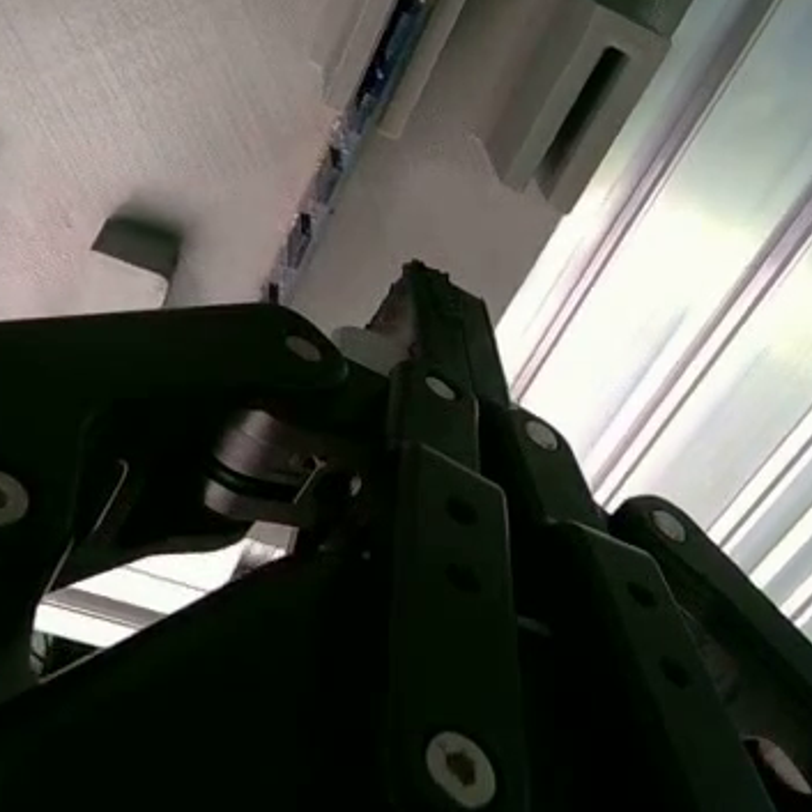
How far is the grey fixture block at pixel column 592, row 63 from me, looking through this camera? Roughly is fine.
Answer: Approximately 16 centimetres.
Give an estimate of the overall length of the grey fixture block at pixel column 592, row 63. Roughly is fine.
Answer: Approximately 3 centimetres.
